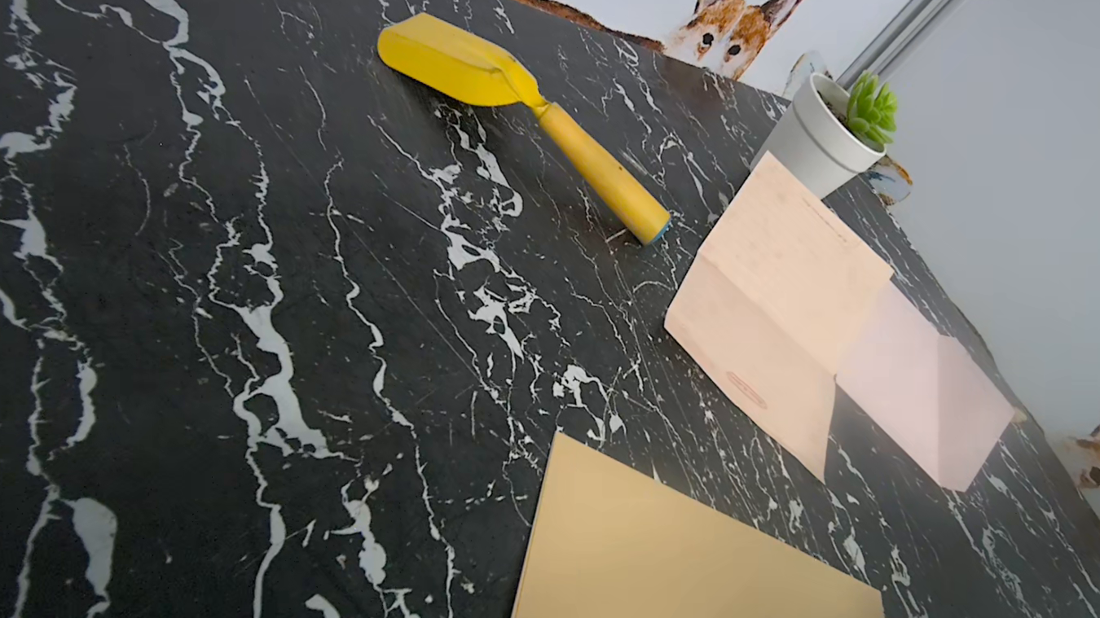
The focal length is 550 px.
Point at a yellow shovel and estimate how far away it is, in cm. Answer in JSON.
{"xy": [441, 54], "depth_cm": 31.2}
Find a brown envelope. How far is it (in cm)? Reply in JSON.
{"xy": [653, 584], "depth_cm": 24.1}
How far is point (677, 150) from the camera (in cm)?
46.0
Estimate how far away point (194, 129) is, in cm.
23.1
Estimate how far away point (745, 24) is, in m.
0.600
